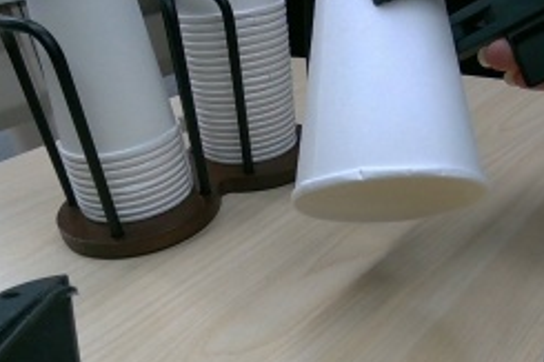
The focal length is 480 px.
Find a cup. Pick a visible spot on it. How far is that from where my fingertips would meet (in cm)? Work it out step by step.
Where the fingertips would meet: pixel (314, 286), depth ≈ 11.4 cm
Cup: pixel (389, 161), depth ≈ 16.4 cm
Ahead = object depth − fingertip depth = 16.4 − 11.4 = 5.0 cm
Right of the fingertips ≈ 3.0 cm
Down from the fingertips ≈ -3.9 cm
Total distance = √(ahead² + right² + down²) = √(5.0² + 3.0² + (-3.9)²) = 7.0 cm
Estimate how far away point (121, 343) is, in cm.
22.4
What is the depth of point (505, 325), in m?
0.209
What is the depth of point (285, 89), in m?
0.329
